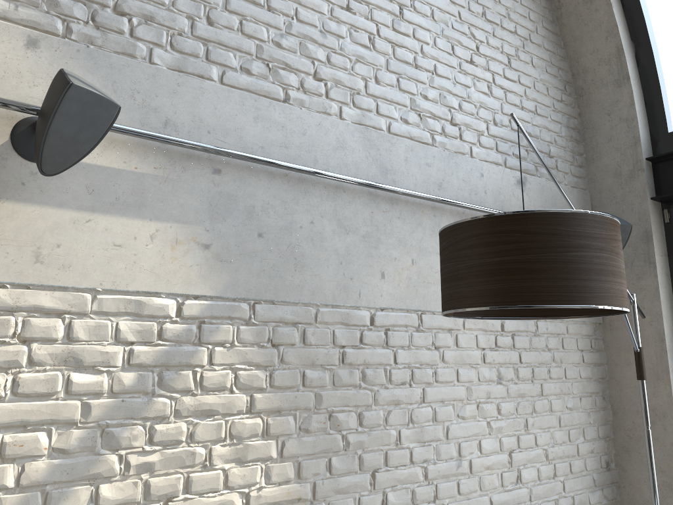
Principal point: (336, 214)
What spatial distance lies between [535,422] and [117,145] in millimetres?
2305

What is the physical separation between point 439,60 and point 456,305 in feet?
5.25

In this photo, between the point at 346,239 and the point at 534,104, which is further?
the point at 534,104

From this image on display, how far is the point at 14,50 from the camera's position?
5.74 feet

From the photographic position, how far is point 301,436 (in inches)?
82.1

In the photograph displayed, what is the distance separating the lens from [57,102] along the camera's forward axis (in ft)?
4.89

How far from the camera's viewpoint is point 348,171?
7.99 feet

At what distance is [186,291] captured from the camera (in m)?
1.93

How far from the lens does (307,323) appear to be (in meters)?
2.18

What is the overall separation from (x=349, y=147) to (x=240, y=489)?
136 cm

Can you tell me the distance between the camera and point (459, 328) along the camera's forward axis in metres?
2.65

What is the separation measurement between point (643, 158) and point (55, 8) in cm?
303

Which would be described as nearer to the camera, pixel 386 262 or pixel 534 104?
pixel 386 262

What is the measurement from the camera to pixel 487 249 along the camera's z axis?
5.46ft

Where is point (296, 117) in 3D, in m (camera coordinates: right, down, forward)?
(-0.16, -0.39, 2.33)

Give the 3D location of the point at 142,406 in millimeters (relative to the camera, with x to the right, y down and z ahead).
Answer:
(-592, 587, 1778)

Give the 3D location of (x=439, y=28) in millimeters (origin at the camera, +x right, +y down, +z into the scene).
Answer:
(527, -952, 2977)

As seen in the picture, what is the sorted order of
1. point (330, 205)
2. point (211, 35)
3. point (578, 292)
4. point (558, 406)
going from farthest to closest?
point (558, 406) > point (330, 205) > point (211, 35) > point (578, 292)

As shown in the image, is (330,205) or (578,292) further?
(330,205)

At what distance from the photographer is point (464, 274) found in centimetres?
171

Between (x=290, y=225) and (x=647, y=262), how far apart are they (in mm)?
2140

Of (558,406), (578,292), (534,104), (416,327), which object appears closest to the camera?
(578,292)

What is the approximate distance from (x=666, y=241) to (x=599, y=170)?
551 millimetres
